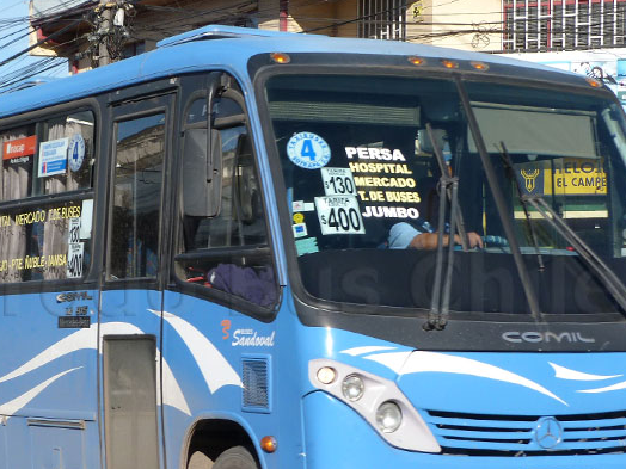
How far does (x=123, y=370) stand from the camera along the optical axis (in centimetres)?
819

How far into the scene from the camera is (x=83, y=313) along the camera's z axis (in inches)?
338

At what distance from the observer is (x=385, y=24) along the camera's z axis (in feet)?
72.8

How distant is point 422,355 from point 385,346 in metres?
0.19

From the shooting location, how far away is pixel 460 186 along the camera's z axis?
7243 mm

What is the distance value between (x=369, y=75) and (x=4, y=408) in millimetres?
3743

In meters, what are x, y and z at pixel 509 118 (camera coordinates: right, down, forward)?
(1.07, -0.63, 7.66)

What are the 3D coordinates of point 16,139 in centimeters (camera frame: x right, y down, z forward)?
(-206, -67, 965)

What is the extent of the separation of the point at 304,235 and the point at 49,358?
2.71m

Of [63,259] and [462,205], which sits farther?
[63,259]

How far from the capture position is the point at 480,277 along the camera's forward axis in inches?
274

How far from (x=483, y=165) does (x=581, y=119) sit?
2.99 feet

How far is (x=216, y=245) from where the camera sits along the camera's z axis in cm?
746

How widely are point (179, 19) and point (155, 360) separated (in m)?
18.9

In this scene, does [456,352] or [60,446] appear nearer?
[456,352]

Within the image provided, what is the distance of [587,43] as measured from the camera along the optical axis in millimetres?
20511

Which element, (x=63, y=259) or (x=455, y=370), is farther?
(x=63, y=259)

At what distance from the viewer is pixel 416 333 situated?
6.68m

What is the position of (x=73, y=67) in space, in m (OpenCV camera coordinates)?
(-5.17, -3.61, 30.07)

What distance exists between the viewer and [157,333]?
785cm

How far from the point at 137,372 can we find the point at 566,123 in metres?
2.82
